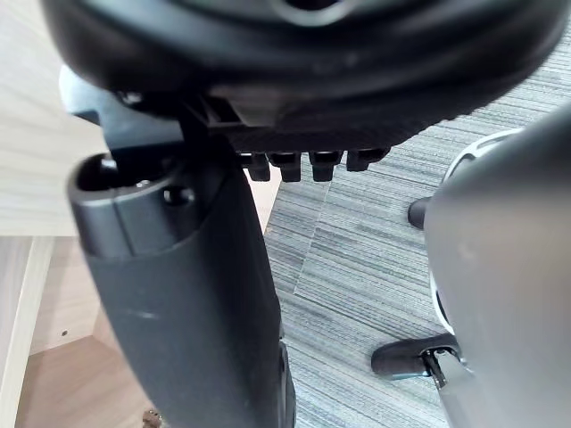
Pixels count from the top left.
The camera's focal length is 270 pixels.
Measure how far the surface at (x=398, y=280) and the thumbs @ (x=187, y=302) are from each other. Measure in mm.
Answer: 577
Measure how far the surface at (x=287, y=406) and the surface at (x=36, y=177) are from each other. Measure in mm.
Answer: 226
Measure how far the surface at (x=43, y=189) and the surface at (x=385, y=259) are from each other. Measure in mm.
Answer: 550
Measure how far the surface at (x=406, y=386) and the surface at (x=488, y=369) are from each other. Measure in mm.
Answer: 537
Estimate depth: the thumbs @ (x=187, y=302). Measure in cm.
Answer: 5.6
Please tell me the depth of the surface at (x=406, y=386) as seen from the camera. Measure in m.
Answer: 0.553
